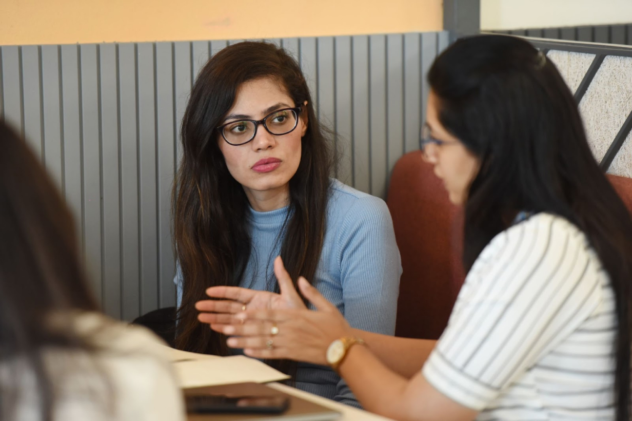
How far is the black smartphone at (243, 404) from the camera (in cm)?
218.7
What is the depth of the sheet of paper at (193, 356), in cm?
243.4
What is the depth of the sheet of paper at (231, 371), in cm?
233.7
